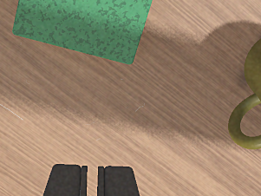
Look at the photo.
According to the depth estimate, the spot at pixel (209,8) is 41.4 centimetres from the camera.
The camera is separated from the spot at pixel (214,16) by 41.7 centimetres.
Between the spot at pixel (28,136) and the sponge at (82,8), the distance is 14.5 centimetres.
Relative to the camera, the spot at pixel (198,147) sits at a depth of 46.6 centimetres.
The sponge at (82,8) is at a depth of 38.3 centimetres.
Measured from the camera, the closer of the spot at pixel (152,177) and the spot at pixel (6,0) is the spot at pixel (6,0).
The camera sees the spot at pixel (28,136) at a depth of 45.2 centimetres.
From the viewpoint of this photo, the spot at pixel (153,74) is 43.4 centimetres away.
